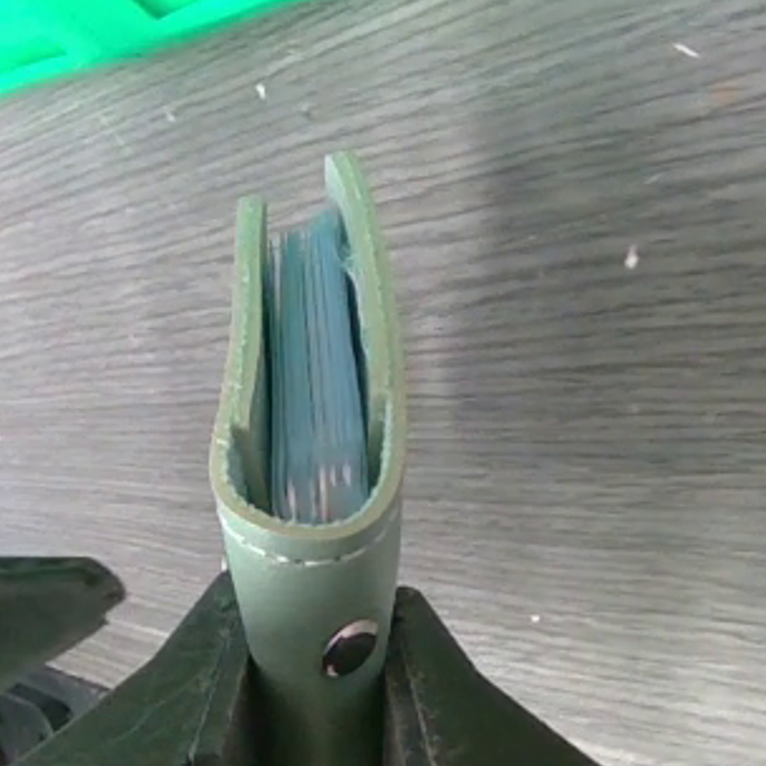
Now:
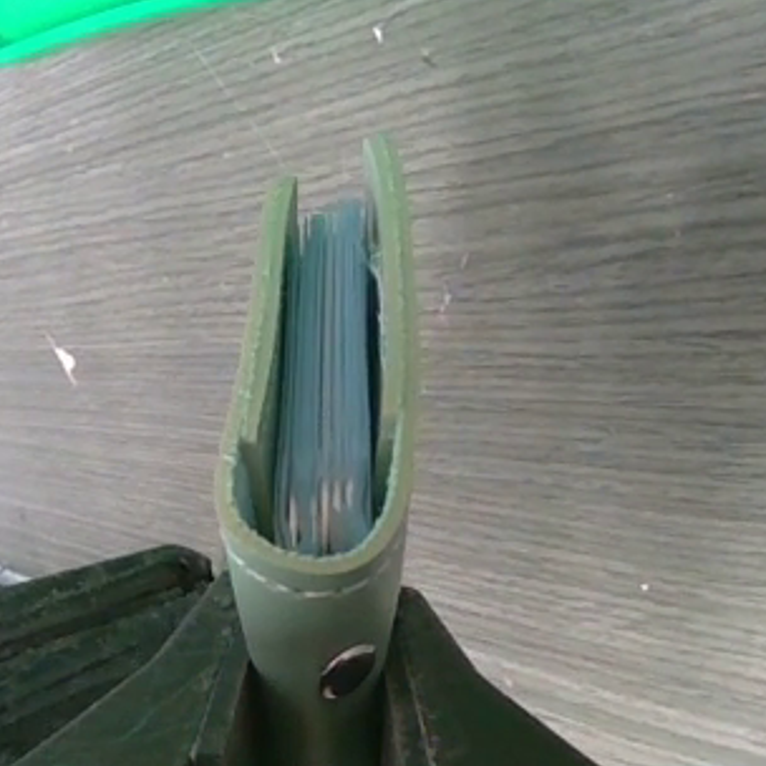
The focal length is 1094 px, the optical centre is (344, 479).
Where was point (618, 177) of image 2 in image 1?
[484, 222]
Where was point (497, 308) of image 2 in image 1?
hidden
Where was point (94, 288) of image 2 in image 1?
[12, 344]
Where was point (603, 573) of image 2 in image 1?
[496, 606]
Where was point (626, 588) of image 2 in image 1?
[518, 620]
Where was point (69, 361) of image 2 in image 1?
out of view
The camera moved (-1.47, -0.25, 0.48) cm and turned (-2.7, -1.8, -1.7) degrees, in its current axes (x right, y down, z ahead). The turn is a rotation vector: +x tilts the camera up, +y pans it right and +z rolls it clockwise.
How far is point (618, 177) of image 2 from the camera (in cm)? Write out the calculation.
Match in image 1: (484, 222)
Lens distortion: small
Without the rotation = (484, 222) rotated by (2.7, 1.8, 1.7) degrees = (530, 170)
Disparity in x = 530 − 618 = -88 px
Pixels from centre = 530 − 344 = 186 px
Depth = (focal length × move right − pixels from centre × move ahead) / disparity = (1094 × (-1.47) − 186 × 0.48) / (-88) = (-1608.18 − 89.28) / (-88) = -1697.46 / (-88) = 19.3 cm
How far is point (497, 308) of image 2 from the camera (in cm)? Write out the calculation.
Match in image 1: hidden, so can't triangulate
Estimated depth ≈ 22.3 cm
